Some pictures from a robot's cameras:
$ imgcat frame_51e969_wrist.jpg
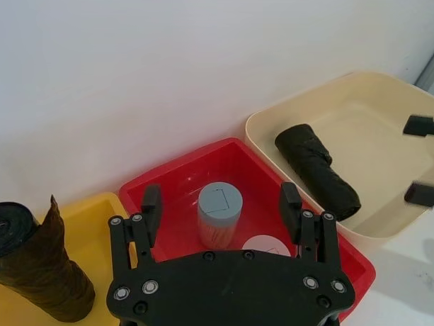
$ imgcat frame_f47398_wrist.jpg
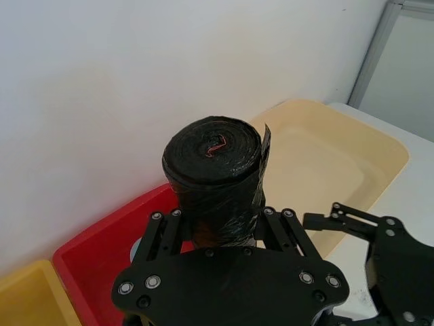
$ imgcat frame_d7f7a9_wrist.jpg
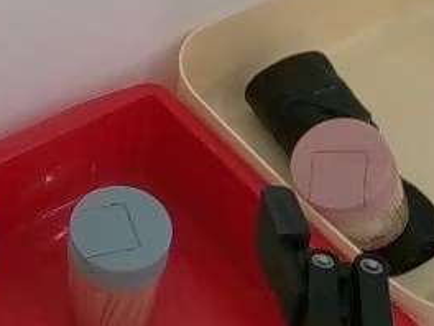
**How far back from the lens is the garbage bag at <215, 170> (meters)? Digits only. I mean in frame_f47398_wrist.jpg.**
0.110

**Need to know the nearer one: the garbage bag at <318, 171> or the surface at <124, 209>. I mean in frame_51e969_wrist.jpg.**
surface at <124, 209>

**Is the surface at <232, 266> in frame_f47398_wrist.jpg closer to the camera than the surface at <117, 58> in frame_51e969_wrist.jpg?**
yes

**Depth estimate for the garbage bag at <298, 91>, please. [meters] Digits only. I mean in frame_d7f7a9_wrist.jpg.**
0.466

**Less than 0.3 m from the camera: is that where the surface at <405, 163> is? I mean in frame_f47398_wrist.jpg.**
no

